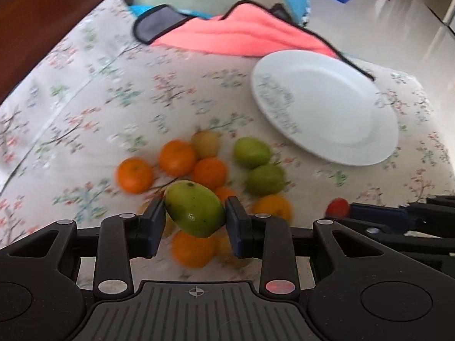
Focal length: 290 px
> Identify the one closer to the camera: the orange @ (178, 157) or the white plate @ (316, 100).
the orange
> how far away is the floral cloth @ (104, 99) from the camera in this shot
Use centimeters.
30.7 centimeters
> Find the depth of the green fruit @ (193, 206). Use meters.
0.137 meters
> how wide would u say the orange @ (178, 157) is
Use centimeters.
3.1 centimeters
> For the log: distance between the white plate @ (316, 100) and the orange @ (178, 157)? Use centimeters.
20.3 centimeters
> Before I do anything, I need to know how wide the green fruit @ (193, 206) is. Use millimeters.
33 millimeters
